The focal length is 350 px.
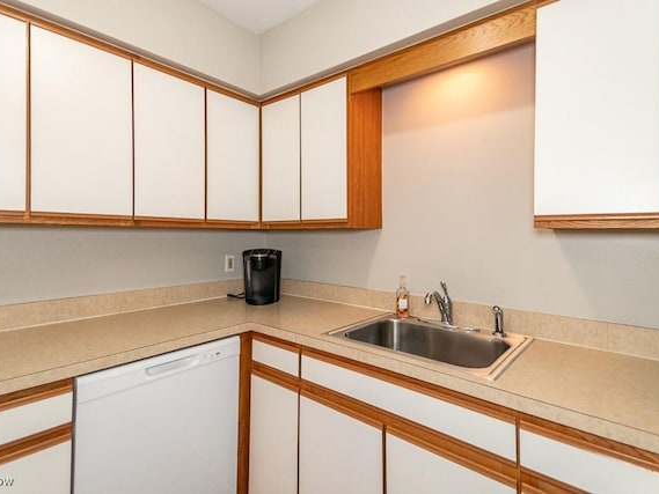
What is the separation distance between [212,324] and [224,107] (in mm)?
1189

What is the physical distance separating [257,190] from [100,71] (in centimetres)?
95

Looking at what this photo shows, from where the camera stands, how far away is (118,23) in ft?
4.76

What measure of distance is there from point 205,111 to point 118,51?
1.47 feet

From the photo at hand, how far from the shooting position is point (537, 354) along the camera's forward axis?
4.12 ft

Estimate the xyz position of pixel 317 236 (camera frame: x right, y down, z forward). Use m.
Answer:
(-0.08, -0.07, 2.22)

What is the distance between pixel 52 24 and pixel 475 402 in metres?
2.02

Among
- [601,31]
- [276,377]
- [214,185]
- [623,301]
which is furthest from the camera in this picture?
[214,185]

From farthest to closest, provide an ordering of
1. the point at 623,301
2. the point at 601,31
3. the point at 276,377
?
the point at 276,377
the point at 623,301
the point at 601,31

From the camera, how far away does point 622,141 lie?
104 cm

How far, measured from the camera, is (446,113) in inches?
65.7

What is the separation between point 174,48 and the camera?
1645mm

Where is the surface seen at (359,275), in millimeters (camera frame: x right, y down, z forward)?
(171, 168, 2022)

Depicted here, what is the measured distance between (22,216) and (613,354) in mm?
2205

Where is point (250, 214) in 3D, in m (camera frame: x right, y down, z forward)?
(-0.48, -0.20, 2.08)

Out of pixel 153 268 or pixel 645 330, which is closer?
pixel 645 330

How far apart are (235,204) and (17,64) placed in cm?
106

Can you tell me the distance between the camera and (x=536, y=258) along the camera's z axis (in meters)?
1.44

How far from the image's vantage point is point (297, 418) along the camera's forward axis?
147cm

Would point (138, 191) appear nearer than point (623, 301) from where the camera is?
No

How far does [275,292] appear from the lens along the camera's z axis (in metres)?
2.09

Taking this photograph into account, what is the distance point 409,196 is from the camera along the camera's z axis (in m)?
1.81

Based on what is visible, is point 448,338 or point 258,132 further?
point 258,132
